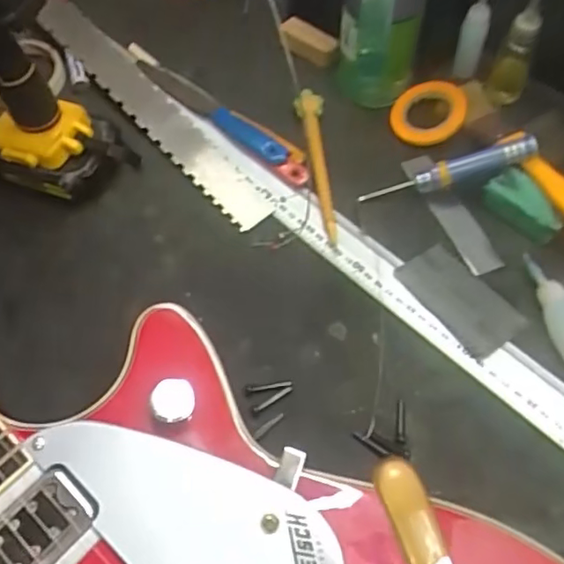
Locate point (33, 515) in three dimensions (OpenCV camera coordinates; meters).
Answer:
(-0.113, 0.106, 0.263)

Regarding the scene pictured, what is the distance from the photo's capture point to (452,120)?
0.48 metres

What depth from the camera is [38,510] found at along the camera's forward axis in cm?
26.5

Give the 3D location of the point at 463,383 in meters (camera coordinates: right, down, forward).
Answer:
(0.120, 0.067, 0.383)

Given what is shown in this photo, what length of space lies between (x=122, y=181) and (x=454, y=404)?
306 millimetres

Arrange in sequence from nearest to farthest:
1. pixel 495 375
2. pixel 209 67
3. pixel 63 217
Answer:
pixel 495 375 → pixel 63 217 → pixel 209 67

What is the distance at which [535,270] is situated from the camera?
411mm

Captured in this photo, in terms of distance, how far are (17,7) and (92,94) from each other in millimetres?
195

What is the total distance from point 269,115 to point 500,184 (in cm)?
23.0

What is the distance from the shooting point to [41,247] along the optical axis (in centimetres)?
44.2

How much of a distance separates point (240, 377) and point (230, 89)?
0.924 ft

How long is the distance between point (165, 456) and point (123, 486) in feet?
0.07

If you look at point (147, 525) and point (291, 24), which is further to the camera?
point (291, 24)

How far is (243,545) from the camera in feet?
0.86

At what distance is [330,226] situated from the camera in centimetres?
43.9

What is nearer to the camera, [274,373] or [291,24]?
[274,373]

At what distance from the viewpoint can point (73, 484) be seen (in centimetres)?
27.2

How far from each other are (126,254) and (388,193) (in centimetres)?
20.8

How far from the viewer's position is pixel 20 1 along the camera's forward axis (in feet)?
1.07

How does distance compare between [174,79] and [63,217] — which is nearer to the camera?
[63,217]

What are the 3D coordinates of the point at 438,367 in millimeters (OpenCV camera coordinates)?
(106, 58, 393)

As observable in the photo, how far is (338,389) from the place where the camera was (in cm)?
38.7

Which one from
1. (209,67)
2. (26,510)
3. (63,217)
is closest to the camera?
(26,510)
